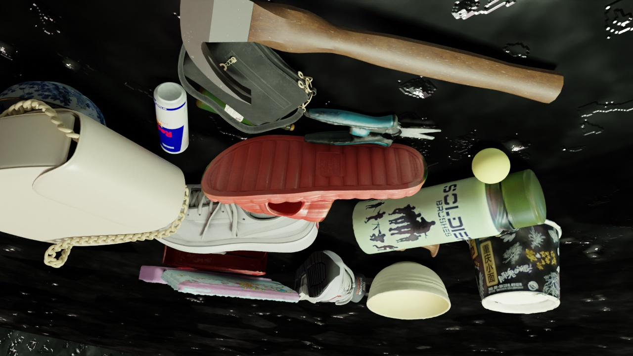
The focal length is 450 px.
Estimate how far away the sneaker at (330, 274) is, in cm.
86.8
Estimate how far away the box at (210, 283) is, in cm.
69.8
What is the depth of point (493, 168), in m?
0.490
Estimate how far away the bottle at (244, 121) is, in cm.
47.8
